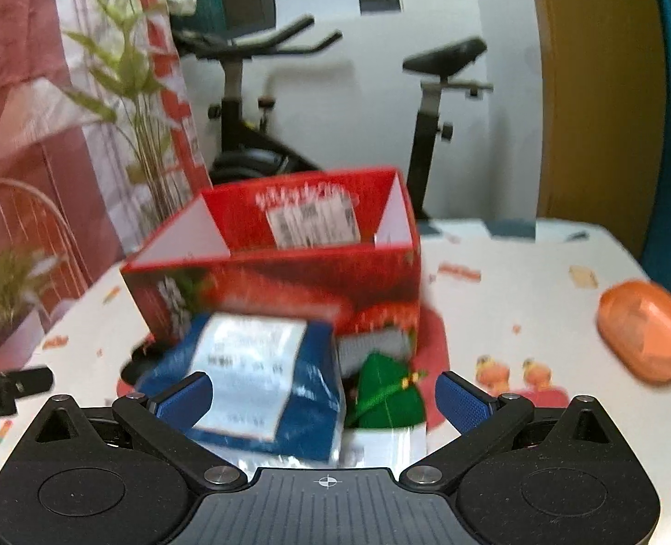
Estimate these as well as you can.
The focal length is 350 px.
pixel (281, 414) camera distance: 22.2 centimeters.
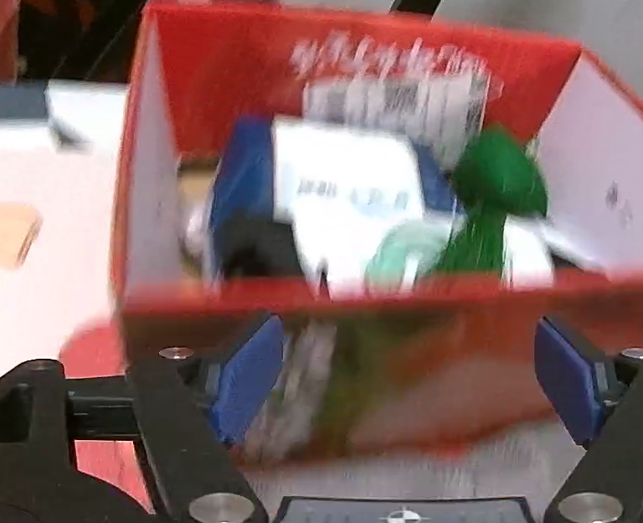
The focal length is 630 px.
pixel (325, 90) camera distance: 39.0 centimeters.
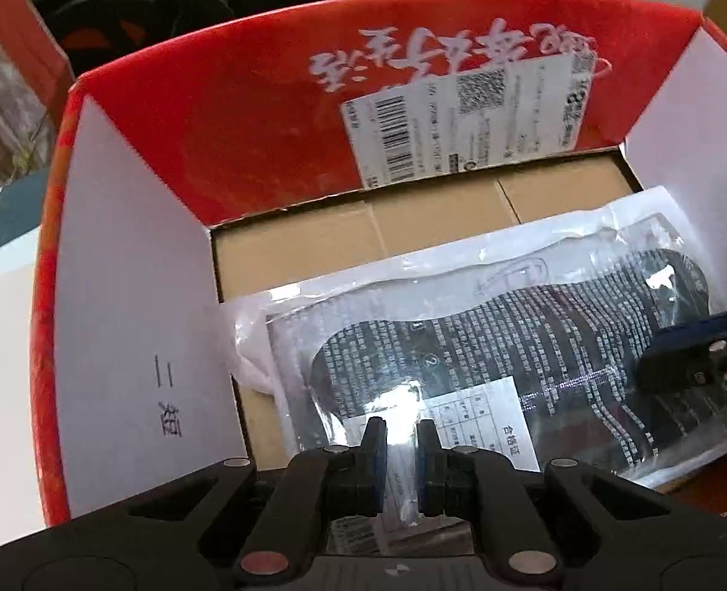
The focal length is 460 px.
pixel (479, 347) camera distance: 18.2 centimeters.
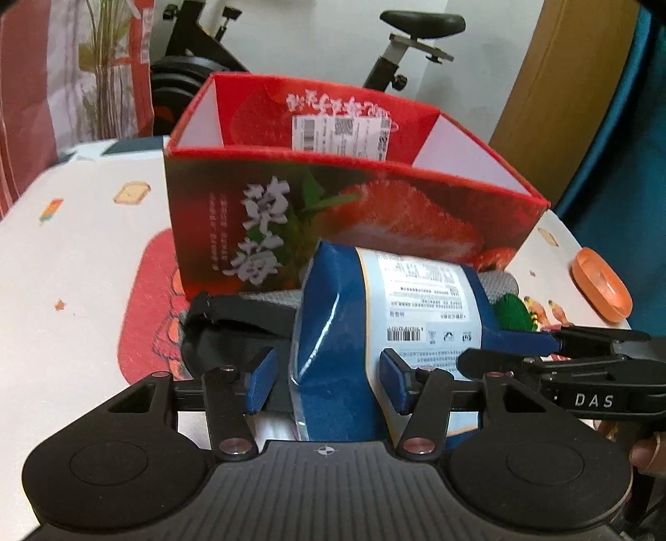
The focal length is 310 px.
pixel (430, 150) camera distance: 38.5 centimeters.
